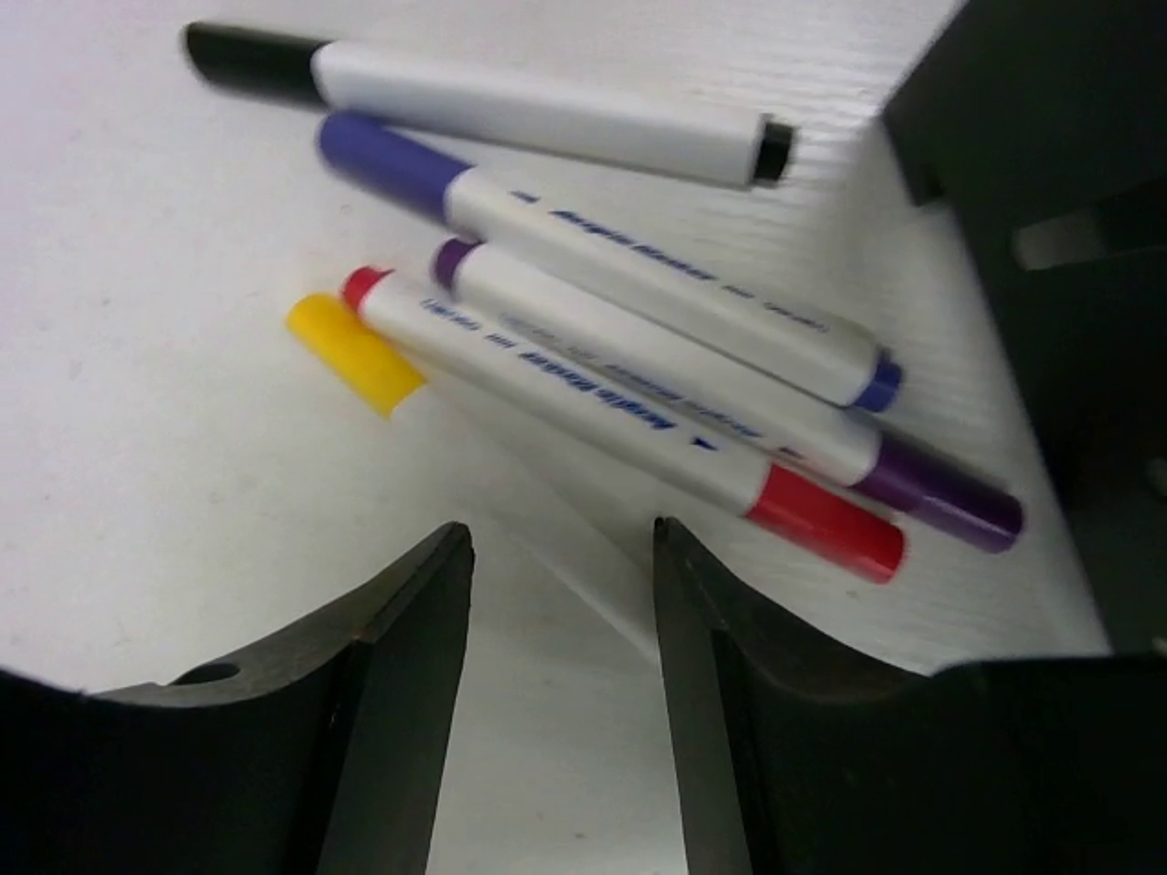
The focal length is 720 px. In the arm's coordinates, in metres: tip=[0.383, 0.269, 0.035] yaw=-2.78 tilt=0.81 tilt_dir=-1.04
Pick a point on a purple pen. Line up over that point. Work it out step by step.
Purple pen: at (730, 392)
Where the gripper would land: (565, 532)
Offset right in the image ≈ 0.033 m
Offset up in the image ≈ 0.029 m
Image right, in the arm's axes = (cos(yaw), sin(yaw)) = (cos(-2.78), sin(-2.78)) = (-0.935, -0.354)
Image up, in the arm's axes = (-sin(yaw), cos(yaw)) = (0.354, -0.935)
Move = offset right × image right + offset up × image up = 0.033 × (-0.935, -0.354) + 0.029 × (0.354, -0.935) = (-0.021, -0.039) m
Target = tip + move = (0.383, 0.269) + (-0.021, -0.039) = (0.362, 0.230) m
Distance to move = √((-0.021)² + (-0.039)²) = 0.044 m
Already lined up (within 0.02 m)? 0.044 ≥ 0.02, so no
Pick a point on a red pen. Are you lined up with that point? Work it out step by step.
Red pen: at (622, 420)
Where the gripper would land: (565, 532)
Offset right in the image ≈ 0.013 m
Offset up in the image ≈ 0.024 m
Image right, in the arm's axes = (cos(yaw), sin(yaw)) = (cos(-2.78), sin(-2.78)) = (-0.935, -0.354)
Image up, in the arm's axes = (-sin(yaw), cos(yaw)) = (0.354, -0.935)
Move = offset right × image right + offset up × image up = 0.013 × (-0.935, -0.354) + 0.024 × (0.354, -0.935) = (-0.004, -0.027) m
Target = tip + move = (0.383, 0.269) + (-0.004, -0.027) = (0.379, 0.242) m
Distance to move = √((-0.004)² + (-0.027)²) = 0.027 m
Lined up (within 0.02 m)? 0.027 ≥ 0.02, so no
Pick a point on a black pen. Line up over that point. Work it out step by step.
Black pen: at (493, 106)
Where the gripper would land: (565, 532)
Offset right in the image ≈ -0.011 m
Offset up in the image ≈ 0.083 m
Image right, in the arm's axes = (cos(yaw), sin(yaw)) = (cos(-2.78), sin(-2.78)) = (-0.935, -0.354)
Image up, in the arm's axes = (-sin(yaw), cos(yaw)) = (0.354, -0.935)
Move = offset right × image right + offset up × image up = -0.011 × (-0.935, -0.354) + 0.083 × (0.354, -0.935) = (0.040, -0.074) m
Target = tip + move = (0.383, 0.269) + (0.040, -0.074) = (0.423, 0.195) m
Distance to move = √(0.040² + (-0.074)²) = 0.084 m
Already lined up (within 0.02 m)? 0.084 ≥ 0.02, so no
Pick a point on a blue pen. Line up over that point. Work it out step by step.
Blue pen: at (602, 261)
Where the gripper would land: (565, 532)
Offset right in the image ≈ 0.010 m
Offset up in the image ≈ 0.054 m
Image right, in the arm's axes = (cos(yaw), sin(yaw)) = (cos(-2.78), sin(-2.78)) = (-0.935, -0.354)
Image up, in the arm's axes = (-sin(yaw), cos(yaw)) = (0.354, -0.935)
Move = offset right × image right + offset up × image up = 0.010 × (-0.935, -0.354) + 0.054 × (0.354, -0.935) = (0.010, -0.054) m
Target = tip + move = (0.383, 0.269) + (0.010, -0.054) = (0.393, 0.215) m
Distance to move = √(0.010² + (-0.054)²) = 0.055 m
Already lined up (within 0.02 m)? 0.055 ≥ 0.02, so no
